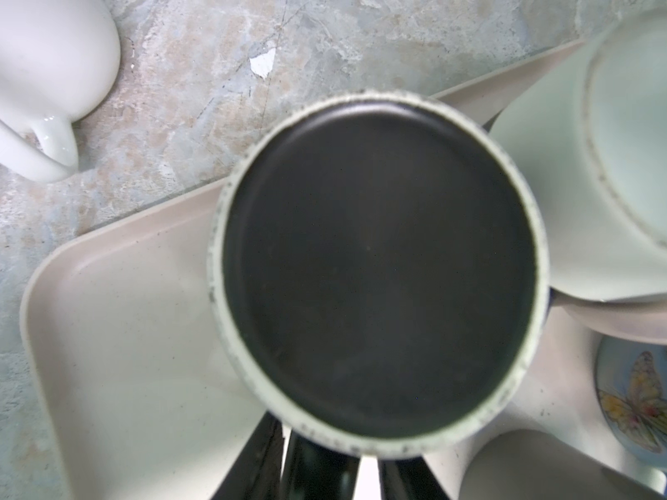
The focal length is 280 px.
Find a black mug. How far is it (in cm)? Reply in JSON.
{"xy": [378, 266], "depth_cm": 6.5}
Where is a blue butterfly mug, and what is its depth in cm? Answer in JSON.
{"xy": [650, 379], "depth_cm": 13.4}
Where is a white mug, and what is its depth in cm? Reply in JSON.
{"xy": [25, 58], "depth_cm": 12.3}
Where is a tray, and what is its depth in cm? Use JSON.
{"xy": [150, 408], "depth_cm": 14.2}
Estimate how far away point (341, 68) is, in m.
0.182
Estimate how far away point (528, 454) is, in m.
0.135
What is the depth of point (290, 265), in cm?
6.3
